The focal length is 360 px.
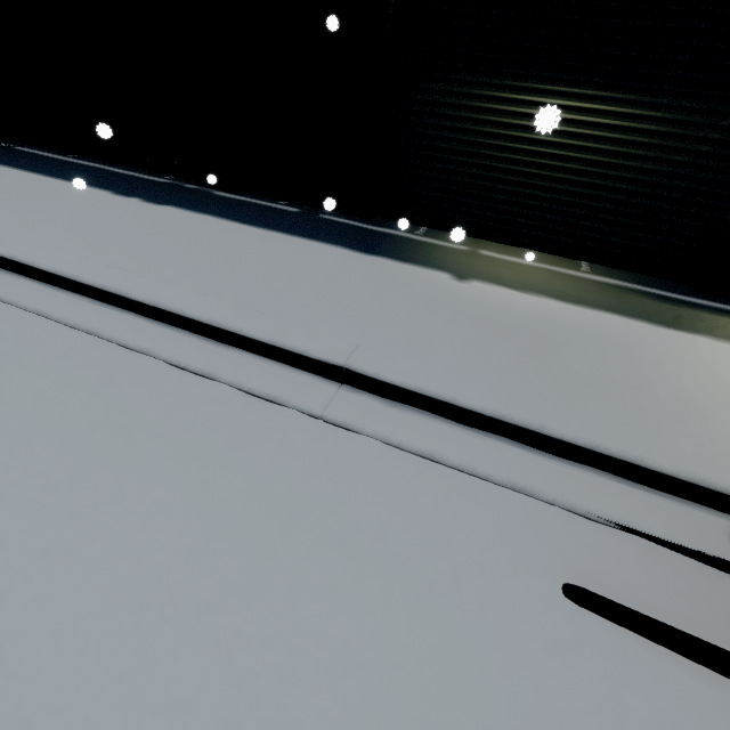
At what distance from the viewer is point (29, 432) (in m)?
2.47

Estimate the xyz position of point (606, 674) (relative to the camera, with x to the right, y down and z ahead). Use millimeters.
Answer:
(1150, 1476, 1740)

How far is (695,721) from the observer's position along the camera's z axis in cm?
164

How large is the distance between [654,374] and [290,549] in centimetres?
347

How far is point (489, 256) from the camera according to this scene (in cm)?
546

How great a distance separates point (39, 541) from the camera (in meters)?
1.96

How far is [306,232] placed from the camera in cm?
544

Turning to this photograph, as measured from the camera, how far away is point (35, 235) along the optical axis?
4.38 meters

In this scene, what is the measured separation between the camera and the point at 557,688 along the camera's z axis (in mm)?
1682

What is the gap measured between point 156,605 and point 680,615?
8.98 ft

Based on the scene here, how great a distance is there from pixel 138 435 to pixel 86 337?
1.48 meters

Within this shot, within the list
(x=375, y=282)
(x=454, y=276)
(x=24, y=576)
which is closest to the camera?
(x=24, y=576)

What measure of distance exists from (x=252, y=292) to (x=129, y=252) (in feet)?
5.65

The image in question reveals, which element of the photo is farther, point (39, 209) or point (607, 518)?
point (39, 209)

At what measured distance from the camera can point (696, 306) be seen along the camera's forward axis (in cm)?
474

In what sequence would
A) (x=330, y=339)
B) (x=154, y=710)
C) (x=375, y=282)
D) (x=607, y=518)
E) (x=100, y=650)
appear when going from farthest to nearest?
(x=375, y=282) → (x=330, y=339) → (x=607, y=518) → (x=100, y=650) → (x=154, y=710)

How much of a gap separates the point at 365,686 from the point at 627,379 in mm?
3131

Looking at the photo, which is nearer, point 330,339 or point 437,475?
point 437,475

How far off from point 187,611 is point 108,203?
19.9 ft

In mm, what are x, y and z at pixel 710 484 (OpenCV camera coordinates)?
(2249, 777, 2379)

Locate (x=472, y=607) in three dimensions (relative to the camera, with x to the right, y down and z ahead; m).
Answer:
(0.56, 1.27, 1.91)

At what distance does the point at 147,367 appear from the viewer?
3127mm

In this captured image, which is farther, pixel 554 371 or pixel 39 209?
pixel 39 209
